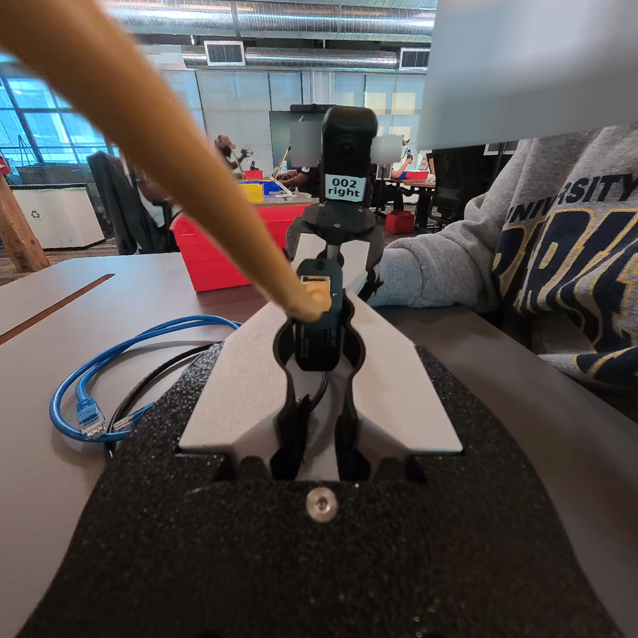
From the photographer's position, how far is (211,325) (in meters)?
0.342

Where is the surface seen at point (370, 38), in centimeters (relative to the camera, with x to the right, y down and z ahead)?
(83.5, -453.7, 432.8)

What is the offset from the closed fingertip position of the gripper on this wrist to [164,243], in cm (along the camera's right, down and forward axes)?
(-111.5, -53.3, 178.1)

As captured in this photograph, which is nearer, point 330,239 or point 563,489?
point 563,489

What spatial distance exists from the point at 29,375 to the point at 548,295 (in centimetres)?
50.5

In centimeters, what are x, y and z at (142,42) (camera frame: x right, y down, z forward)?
(-306.9, -481.6, 466.0)

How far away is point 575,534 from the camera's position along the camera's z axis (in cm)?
13.8

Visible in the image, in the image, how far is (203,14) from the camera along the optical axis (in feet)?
12.355

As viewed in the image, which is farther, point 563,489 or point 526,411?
point 526,411

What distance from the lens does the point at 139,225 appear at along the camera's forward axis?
175.7cm

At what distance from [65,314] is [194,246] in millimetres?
201

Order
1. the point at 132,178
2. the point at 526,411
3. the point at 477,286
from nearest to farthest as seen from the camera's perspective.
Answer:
the point at 526,411
the point at 477,286
the point at 132,178

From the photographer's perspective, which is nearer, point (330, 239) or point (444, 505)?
point (444, 505)

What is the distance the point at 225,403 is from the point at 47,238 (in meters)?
4.988

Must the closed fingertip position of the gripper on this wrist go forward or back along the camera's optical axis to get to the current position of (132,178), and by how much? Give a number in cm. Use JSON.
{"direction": "forward", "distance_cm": 147.9}

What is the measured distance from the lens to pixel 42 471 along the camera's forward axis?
17.4cm

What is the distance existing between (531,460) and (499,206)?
311 mm

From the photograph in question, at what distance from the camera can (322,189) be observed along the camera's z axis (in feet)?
0.979

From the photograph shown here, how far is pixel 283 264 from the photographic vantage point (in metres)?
0.060

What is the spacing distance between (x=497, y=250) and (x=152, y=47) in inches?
292.01

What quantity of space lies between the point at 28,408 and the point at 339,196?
0.334 m

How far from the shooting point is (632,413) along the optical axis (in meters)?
0.211

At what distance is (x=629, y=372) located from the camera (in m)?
0.188

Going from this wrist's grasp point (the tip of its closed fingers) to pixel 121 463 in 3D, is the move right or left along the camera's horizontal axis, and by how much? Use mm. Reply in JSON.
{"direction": "left", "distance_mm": 44}

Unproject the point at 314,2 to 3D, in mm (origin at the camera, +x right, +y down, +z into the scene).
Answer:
(-64, -4232, 3583)

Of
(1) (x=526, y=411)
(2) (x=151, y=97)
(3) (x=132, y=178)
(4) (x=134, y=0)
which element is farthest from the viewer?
(4) (x=134, y=0)

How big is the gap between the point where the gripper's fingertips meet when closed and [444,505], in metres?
0.116
